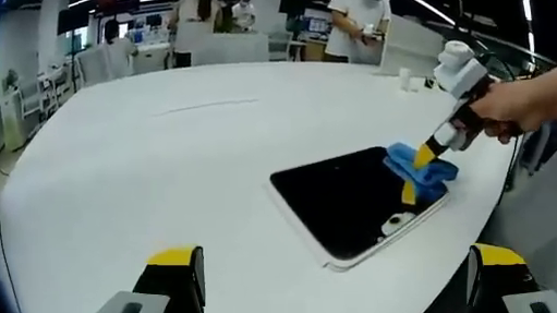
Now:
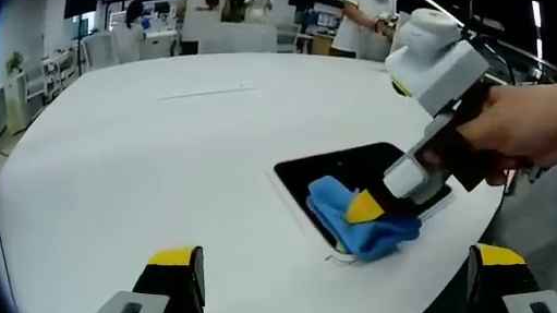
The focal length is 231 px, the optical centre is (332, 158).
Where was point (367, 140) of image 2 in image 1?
[363, 145]
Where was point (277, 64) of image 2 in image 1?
[272, 74]
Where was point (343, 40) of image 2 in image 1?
[336, 45]
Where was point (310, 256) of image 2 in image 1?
[307, 263]
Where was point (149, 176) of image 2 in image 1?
[149, 190]
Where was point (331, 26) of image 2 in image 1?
[323, 31]
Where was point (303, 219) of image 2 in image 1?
[301, 228]
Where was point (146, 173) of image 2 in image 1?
[146, 188]
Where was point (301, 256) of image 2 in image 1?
[299, 263]
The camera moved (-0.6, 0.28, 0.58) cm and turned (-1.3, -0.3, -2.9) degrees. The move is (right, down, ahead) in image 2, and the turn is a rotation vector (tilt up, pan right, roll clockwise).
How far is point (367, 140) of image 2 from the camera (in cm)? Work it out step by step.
Match in image 1: (363, 145)
Lens distortion: small
Without the rotation = (363, 145) rotated by (1.3, 0.3, 2.9) degrees = (365, 141)
Disparity in x = 365 − 367 = -2 px, too small to triangulate
Depth by eye ≈ 43.5 cm
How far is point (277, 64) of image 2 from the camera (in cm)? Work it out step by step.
Match in image 1: (272, 74)
Lens distortion: too large to triangulate
Depth by eye ≈ 89.6 cm
